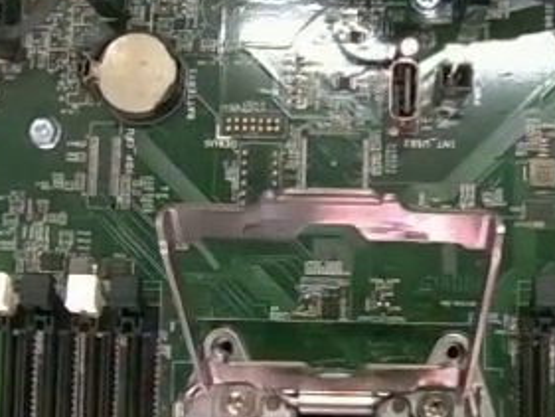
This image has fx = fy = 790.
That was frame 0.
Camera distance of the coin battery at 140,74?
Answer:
19.5 centimetres.
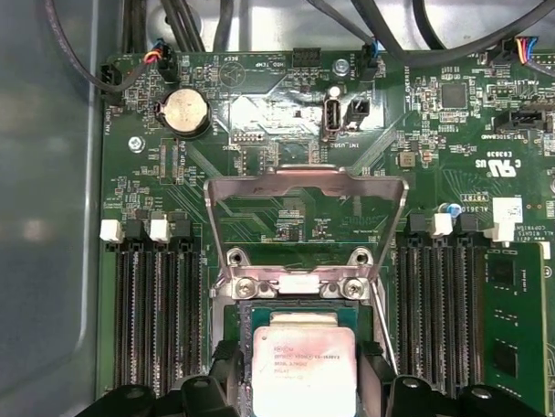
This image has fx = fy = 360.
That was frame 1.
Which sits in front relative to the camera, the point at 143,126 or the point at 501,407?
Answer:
The point at 501,407.
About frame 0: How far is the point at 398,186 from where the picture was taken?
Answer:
19.1 centimetres.
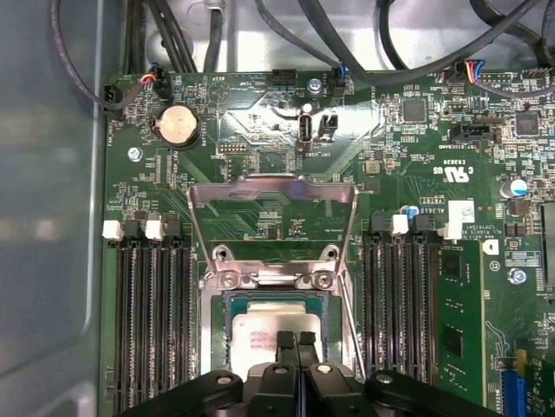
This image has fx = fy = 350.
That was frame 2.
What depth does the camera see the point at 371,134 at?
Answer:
17.8 centimetres.
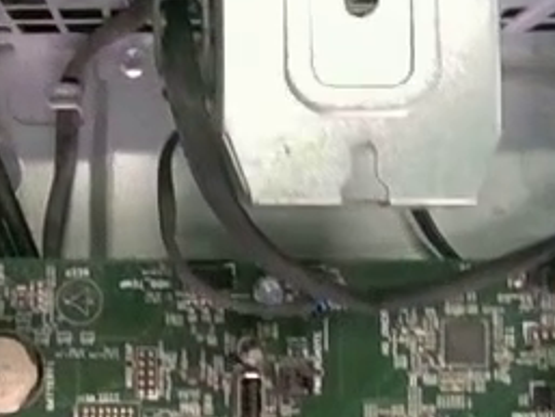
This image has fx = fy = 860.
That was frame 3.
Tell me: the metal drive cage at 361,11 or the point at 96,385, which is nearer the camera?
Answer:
The metal drive cage at 361,11.
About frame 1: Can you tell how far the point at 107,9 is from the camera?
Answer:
17.4 centimetres.
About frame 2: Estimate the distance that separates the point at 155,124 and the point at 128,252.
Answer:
6.6 centimetres.
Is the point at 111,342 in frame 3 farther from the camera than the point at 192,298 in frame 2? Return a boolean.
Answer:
True
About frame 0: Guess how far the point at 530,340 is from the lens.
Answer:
18.1 centimetres.
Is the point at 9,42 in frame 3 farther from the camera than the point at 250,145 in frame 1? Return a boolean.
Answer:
True
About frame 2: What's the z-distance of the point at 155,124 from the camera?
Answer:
17.4 centimetres.
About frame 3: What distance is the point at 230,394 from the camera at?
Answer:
22.8 centimetres.
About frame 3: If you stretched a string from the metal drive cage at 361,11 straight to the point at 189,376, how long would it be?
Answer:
11.3 centimetres.
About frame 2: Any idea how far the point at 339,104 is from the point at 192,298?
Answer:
12.5 centimetres.
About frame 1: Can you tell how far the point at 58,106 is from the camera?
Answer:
13.9 centimetres.
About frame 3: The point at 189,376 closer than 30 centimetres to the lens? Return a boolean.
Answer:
True
